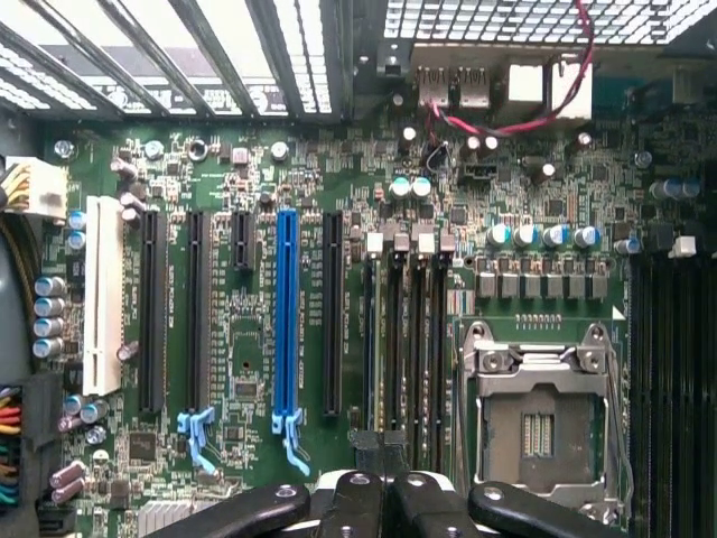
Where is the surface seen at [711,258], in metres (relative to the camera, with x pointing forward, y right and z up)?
(0.200, 0.163, 0.007)

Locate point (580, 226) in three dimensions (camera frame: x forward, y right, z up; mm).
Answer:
(209, 106, 23)

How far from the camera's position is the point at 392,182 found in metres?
0.20

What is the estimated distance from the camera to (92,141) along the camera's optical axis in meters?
0.21

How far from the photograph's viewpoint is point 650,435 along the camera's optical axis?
20.6 cm

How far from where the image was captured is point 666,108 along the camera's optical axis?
19.2 centimetres

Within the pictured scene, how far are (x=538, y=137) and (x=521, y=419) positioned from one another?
0.13 meters

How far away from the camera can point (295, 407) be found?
0.655ft

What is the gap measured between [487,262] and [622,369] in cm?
8.2

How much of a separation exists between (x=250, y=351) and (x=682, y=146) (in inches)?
9.03

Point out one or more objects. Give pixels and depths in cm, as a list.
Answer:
- empty CPU socket [537,420]: 20.5 cm

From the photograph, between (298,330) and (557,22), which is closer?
(557,22)

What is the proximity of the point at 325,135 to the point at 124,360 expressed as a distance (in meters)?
0.14

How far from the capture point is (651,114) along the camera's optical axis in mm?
201

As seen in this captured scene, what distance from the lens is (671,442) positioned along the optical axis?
205mm

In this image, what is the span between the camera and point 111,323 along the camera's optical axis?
197mm

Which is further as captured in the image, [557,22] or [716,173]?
[716,173]
